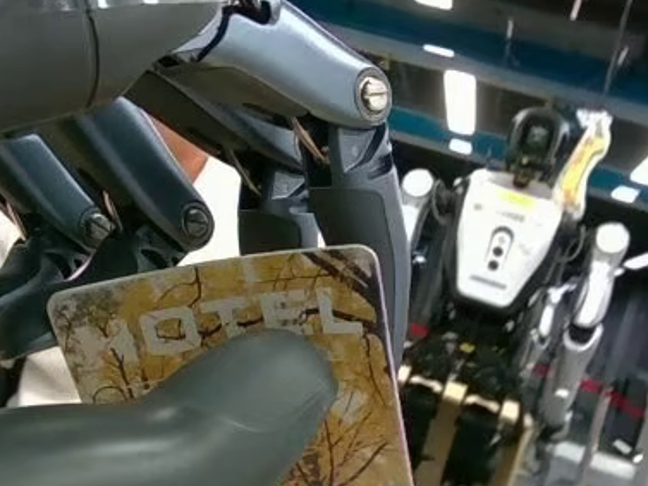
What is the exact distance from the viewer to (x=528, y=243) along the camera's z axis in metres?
1.992

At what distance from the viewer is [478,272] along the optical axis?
2007 mm

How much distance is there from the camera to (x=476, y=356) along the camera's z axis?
2.055m

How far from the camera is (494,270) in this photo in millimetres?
1998

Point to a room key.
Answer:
[265, 464]
